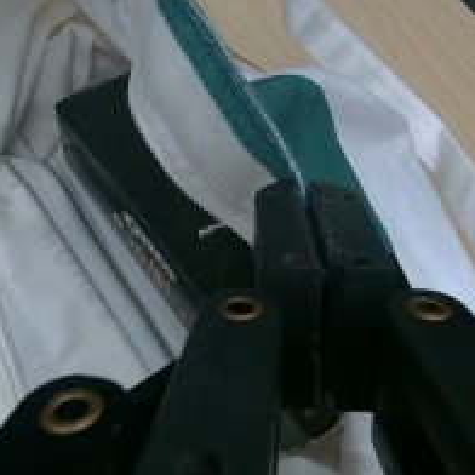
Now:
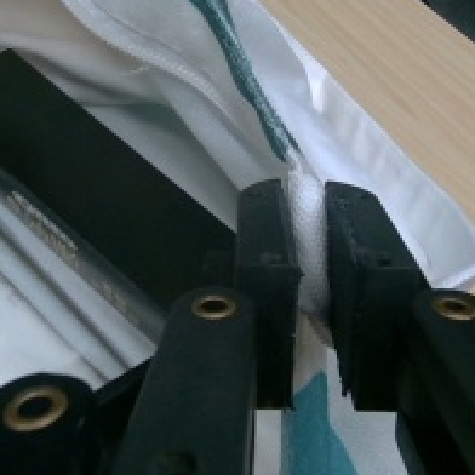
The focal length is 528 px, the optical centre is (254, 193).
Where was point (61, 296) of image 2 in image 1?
[147, 317]
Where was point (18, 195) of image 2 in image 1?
[127, 215]
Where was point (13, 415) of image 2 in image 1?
on the gripper
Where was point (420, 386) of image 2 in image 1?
on the gripper
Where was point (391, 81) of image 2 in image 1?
out of view
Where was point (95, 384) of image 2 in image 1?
hidden
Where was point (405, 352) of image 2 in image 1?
on the gripper
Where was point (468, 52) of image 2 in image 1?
out of view
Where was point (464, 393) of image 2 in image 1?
on the gripper
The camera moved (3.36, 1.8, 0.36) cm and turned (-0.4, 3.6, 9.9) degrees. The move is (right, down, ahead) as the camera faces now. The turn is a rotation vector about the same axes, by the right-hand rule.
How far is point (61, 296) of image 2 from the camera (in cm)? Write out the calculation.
In image 1: (147, 317)
Lens distortion: small
With the camera's turn undone = (147, 317) rotated by (0.4, -3.6, -9.9) degrees = (135, 334)
Disparity in x = 135 - 61 = 74 px
Pixels from centre = 135 - 254 = -119 px
Depth = (focal length × move right - pixels from centre × move ahead) / disparity = (528 × 3.36 - (-119) × 0.36) / 74 = (1774.08 - (-42.84)) / 74 = 1816.92 / 74 = 24.6 cm
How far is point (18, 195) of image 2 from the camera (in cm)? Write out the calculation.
In image 1: (127, 215)
Lens distortion: small
With the camera's turn undone = (127, 215) rotated by (0.4, -3.6, -9.9) degrees = (97, 236)
Disparity in x = 97 - 18 = 79 px
Pixels from centre = 97 - 254 = -157 px
Depth = (focal length × move right - pixels from centre × move ahead) / disparity = (528 × 3.36 - (-157) × 0.36) / 79 = (1774.08 - (-56.52)) / 79 = 1830.6 / 79 = 23.2 cm
